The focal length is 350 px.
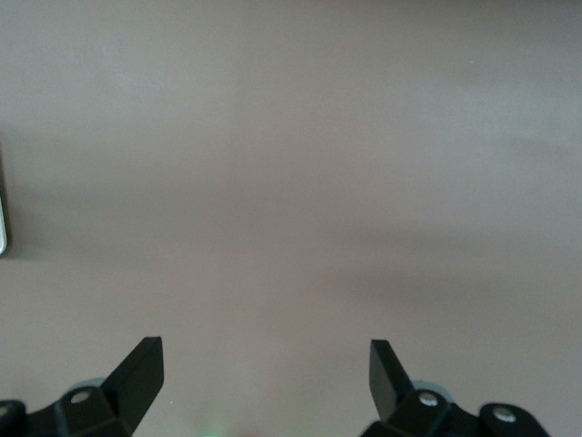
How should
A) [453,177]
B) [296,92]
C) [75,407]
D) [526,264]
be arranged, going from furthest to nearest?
1. [526,264]
2. [453,177]
3. [296,92]
4. [75,407]

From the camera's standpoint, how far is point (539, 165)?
1.872 ft

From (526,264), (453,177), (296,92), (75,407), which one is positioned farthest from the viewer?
(526,264)

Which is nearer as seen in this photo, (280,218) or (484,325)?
(280,218)

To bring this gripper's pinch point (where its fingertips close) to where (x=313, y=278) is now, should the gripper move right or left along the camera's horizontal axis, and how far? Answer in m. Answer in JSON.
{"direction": "right", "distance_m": 0.045}

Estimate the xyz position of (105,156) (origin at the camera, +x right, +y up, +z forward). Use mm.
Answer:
(-296, 100, 549)

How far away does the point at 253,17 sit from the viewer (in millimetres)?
511

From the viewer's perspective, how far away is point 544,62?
53.5cm

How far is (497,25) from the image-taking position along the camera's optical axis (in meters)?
0.522

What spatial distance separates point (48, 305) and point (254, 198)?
15.87 inches

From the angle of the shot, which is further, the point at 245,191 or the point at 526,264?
the point at 526,264

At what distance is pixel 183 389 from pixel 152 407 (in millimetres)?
72

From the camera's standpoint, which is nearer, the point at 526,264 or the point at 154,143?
the point at 154,143

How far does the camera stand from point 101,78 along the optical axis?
524 mm

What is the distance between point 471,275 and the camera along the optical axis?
24.02 inches

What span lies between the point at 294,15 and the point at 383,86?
0.552 ft

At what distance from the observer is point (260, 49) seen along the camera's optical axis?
52.1 centimetres

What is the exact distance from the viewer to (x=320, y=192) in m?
0.571

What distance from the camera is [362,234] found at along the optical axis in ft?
1.931

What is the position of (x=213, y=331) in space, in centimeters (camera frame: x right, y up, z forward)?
(-14.2, -19.8, 62.2)

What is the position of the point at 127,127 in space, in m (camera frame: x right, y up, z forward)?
(-0.255, 0.143, 0.540)

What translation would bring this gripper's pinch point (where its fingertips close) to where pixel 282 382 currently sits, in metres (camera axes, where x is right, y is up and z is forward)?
(-0.009, -0.241, 0.484)

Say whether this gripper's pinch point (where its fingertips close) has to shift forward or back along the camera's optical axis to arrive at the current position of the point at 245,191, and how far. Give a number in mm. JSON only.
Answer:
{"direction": "forward", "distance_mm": 404}

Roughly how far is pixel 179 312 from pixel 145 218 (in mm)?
173

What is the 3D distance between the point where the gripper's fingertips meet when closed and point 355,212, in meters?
0.437

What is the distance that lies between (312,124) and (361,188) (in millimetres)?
128

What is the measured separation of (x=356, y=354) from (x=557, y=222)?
415 mm
